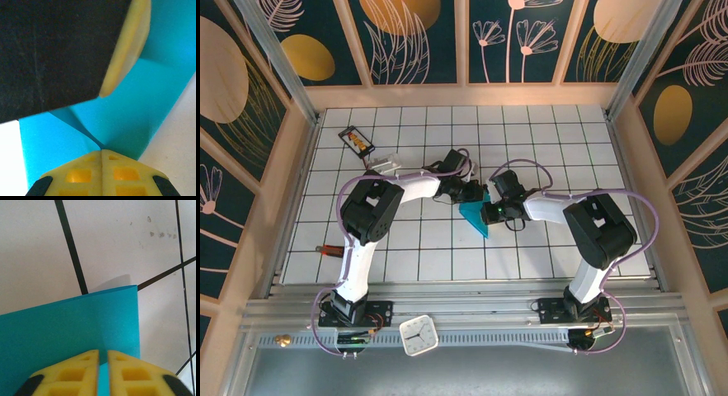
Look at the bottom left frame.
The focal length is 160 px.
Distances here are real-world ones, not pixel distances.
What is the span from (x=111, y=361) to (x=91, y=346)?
0.02m

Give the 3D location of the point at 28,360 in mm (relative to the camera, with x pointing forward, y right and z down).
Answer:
(69, -30, 27)

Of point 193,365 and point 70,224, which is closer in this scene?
point 70,224

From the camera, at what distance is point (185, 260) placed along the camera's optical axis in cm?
14.2

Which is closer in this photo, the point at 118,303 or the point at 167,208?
the point at 118,303

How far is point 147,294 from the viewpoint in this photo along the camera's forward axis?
0.12 m

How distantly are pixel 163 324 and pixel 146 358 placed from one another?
0.03 meters

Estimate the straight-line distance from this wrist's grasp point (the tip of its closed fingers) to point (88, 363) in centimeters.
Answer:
2.2

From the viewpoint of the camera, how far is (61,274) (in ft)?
0.25

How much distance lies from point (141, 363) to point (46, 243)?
0.07m

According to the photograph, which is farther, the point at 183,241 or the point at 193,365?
the point at 193,365

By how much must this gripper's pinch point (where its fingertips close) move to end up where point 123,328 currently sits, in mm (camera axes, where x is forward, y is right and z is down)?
(7, 14, -16)

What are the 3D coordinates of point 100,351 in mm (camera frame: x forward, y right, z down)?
(91, 2, 30)

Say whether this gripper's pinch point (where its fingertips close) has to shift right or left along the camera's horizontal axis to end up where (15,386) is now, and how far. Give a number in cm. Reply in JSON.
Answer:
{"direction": "left", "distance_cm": 3.7}

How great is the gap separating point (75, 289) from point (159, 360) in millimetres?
100

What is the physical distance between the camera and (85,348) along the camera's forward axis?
8.5cm

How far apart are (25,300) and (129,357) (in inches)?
2.19

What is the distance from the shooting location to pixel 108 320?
0.306 feet

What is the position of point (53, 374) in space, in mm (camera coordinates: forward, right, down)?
(64, -18, 31)

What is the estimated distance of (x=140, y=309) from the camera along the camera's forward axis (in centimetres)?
11.3

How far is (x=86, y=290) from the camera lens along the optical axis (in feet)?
0.28

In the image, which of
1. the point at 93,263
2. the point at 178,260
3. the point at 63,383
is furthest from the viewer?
the point at 178,260

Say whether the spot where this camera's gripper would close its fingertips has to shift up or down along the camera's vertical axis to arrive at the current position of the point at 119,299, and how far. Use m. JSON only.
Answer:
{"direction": "up", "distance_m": 0.034}

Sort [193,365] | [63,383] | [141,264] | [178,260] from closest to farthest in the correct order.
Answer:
[63,383] < [141,264] < [178,260] < [193,365]

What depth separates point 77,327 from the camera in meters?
0.08

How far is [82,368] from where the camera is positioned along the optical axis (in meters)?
0.07
